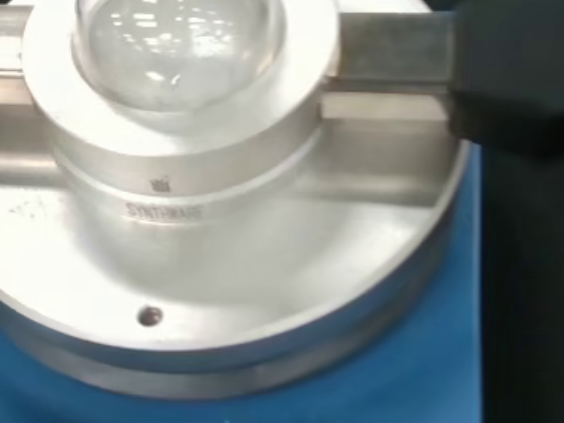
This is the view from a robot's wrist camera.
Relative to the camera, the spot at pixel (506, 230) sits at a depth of 33.8 cm.
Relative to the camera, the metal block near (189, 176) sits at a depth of 23.1 cm.
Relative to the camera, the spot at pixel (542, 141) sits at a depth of 24.0 cm.
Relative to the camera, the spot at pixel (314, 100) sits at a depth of 23.6 cm.
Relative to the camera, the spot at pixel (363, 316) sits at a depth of 25.6 cm.
